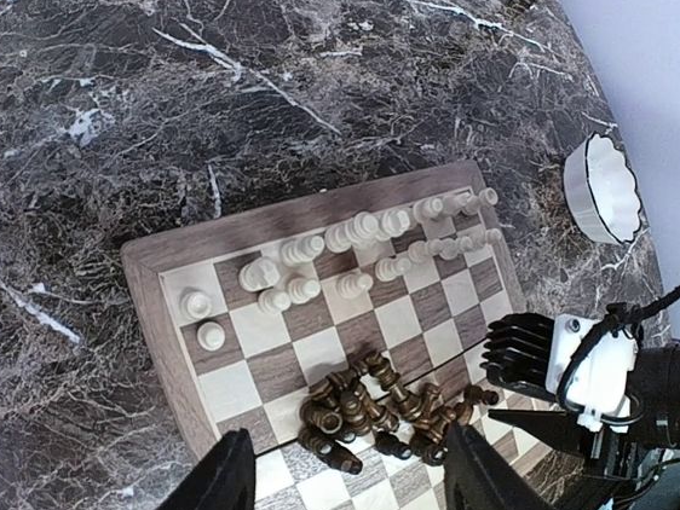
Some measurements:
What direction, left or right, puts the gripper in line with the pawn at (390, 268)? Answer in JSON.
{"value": "right"}
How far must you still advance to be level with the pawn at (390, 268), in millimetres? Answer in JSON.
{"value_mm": 174}
